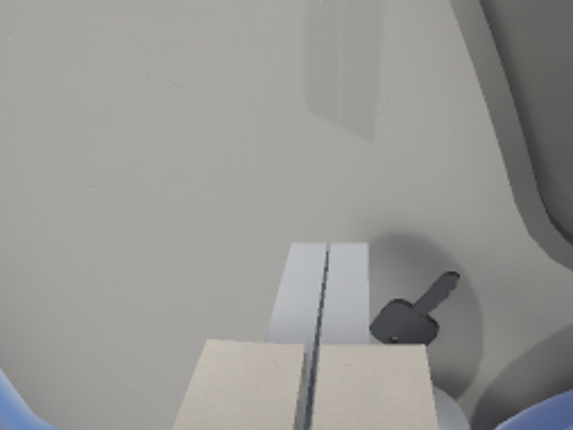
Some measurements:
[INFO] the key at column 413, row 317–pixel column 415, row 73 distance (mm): 92
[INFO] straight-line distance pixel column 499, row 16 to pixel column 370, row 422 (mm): 107
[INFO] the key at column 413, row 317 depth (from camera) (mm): 156
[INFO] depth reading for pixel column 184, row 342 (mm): 244
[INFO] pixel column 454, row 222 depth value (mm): 135
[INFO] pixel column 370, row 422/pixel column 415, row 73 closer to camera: pixel column 370, row 422
